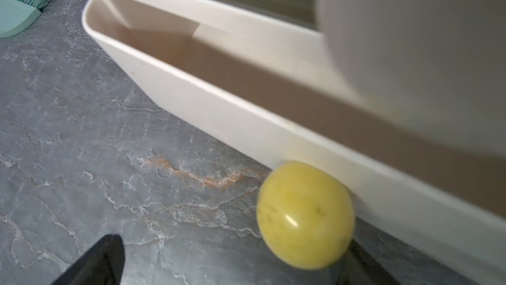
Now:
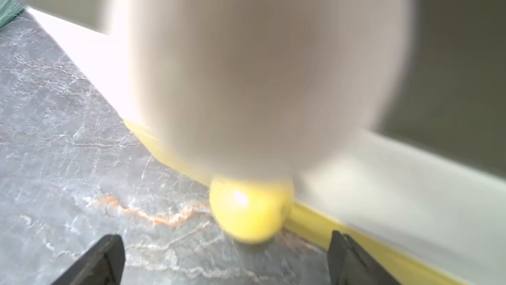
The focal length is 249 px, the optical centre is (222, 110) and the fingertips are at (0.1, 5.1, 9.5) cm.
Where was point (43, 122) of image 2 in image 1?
[96, 88]
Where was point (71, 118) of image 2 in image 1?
[121, 84]
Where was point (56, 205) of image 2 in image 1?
[113, 164]
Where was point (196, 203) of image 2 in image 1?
[244, 168]
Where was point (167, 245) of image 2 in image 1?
[217, 206]
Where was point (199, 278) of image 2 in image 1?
[249, 238]
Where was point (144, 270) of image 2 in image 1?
[197, 226]
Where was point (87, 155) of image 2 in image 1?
[138, 119]
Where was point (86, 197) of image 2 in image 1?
[140, 158]
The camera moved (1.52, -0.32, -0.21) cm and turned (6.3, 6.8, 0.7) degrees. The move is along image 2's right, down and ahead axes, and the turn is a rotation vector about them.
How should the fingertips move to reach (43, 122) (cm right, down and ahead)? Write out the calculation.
Match in image 1: (96, 88)
Lens distortion: small
Corrected for the turn = (96, 88) rotated by (-6.3, -6.8, -0.7) degrees = (57, 117)
Parallax in x = 57 - 43 = 14 px
Pixels from centre = 57 - 222 = -165 px
Depth = (focal length · move right - pixels from centre · move ahead) / parallax = (249 · 1.52 - (-165) · (-0.21)) / 14 = (378.48 - 34.65) / 14 = 343.83 / 14 = 24.6 cm
Right of the camera = (x - centre x) · depth / focal length = (43 - 222) · 24.6 / 249 = -17.7 cm
Down from the camera = (y - centre y) · depth / focal length = (122 - 110) · 24.6 / 249 = 1.2 cm
From the fingertips = (right, down, depth) - fingertips = (-17.7, 1.2, 24.6) - (0.1, 5.1, 9.5) = (-17.8, -3.9, 15.1) cm
Between the fingers? no
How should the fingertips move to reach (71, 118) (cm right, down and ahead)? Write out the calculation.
Match in image 1: (121, 84)
Lens distortion: small
Corrected for the turn = (121, 84) rotated by (-6.3, -6.8, -0.7) degrees = (85, 112)
Parallax in x = 85 - 71 = 14 px
Pixels from centre = 85 - 222 = -137 px
Depth = (focal length · move right - pixels from centre · move ahead) / parallax = (249 · 1.52 - (-137) · (-0.21)) / 14 = (378.48 - 28.77) / 14 = 349.71 / 14 = 25.0 cm
Right of the camera = (x - centre x) · depth / focal length = (71 - 222) · 25.0 / 249 = -15.2 cm
Down from the camera = (y - centre y) · depth / focal length = (118 - 110) · 25.0 / 249 = 0.8 cm
From the fingertips = (right, down, depth) - fingertips = (-15.2, 0.8, 25.0) - (0.1, 5.1, 9.5) = (-15.3, -4.3, 15.5) cm
Between the fingers? no
